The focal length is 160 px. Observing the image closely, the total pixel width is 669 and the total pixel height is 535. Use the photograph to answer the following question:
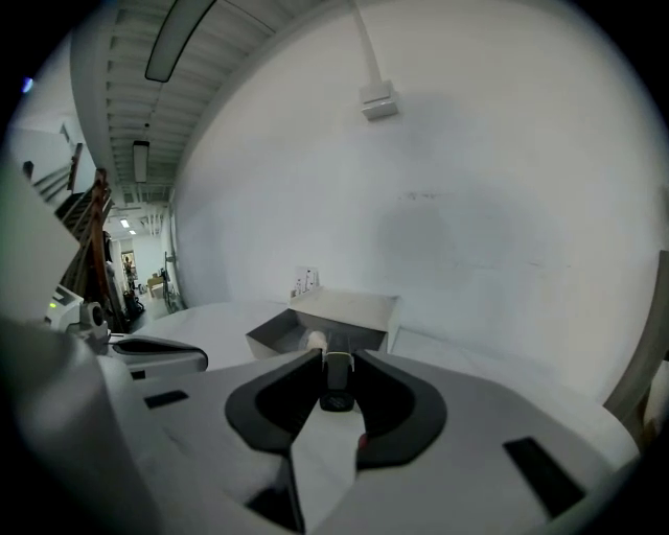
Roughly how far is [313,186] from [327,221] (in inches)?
4.60

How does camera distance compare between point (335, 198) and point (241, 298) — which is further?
point (241, 298)

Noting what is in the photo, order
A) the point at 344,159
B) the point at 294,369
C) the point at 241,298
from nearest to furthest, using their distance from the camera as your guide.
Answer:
1. the point at 294,369
2. the point at 344,159
3. the point at 241,298

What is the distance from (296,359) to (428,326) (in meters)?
0.352

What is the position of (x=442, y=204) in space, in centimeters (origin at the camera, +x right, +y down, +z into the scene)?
(21.8, -13.8, 27.6)

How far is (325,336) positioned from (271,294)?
40.2cm

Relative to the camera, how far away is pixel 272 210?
0.530 m

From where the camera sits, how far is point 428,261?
0.314 m

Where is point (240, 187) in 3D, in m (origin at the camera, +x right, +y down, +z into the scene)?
(-0.442, -0.384, 0.612)

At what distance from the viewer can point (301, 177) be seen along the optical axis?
1.442 feet

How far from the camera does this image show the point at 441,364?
0.233 metres

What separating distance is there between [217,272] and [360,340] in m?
1.029

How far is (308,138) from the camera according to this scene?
399mm

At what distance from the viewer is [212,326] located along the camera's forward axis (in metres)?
0.393

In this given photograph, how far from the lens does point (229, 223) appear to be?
707 millimetres

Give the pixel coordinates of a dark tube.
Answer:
(337, 386)

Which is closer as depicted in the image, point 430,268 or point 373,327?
point 373,327

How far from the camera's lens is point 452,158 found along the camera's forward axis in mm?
242
